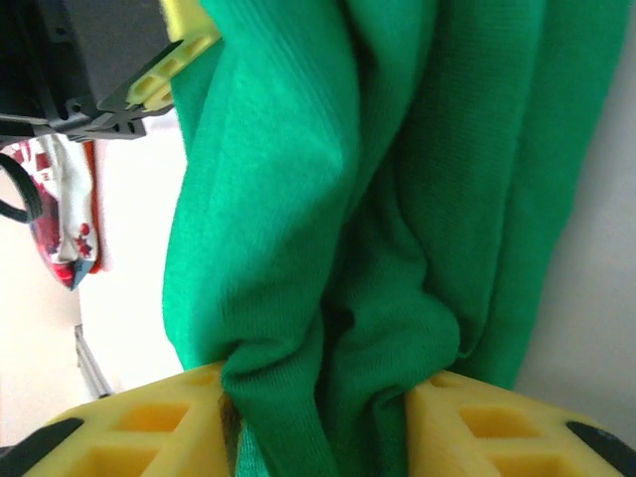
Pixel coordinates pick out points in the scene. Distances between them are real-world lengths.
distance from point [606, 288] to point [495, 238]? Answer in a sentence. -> Point [606, 288] and point [495, 238] sit about 25 mm from each other.
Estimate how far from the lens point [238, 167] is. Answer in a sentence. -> Looking through the camera, point [238, 167] is about 69 mm away.
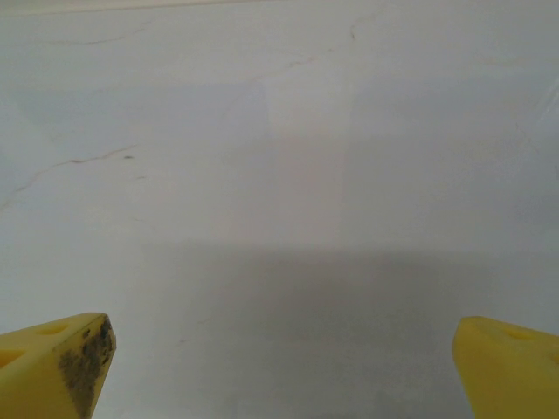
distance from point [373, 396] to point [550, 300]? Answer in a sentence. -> Point [373, 396] and point [550, 300] sit about 97 mm from each other.
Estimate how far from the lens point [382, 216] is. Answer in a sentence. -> Looking through the camera, point [382, 216] is about 197 mm away.
